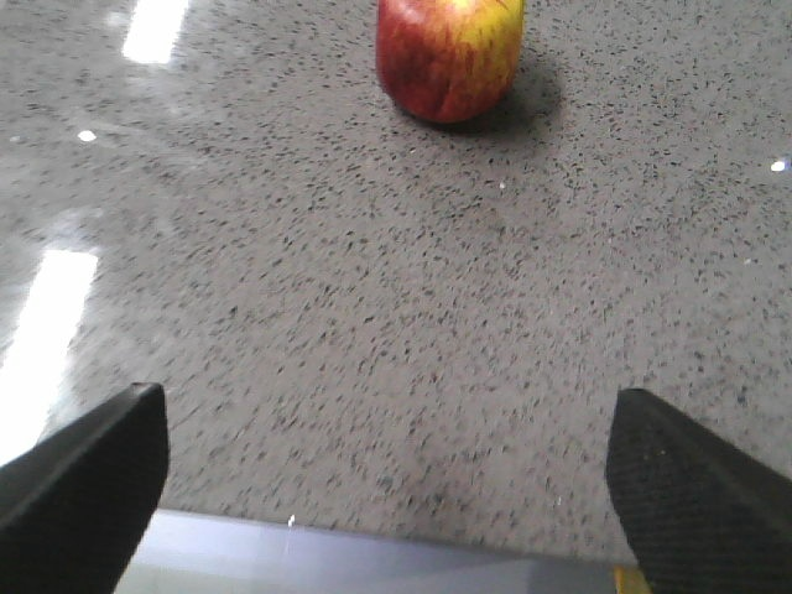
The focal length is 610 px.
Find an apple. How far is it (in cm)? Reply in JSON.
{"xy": [449, 56], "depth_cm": 26.1}
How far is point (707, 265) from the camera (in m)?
0.288
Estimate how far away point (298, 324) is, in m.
0.258
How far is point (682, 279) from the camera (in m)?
0.284
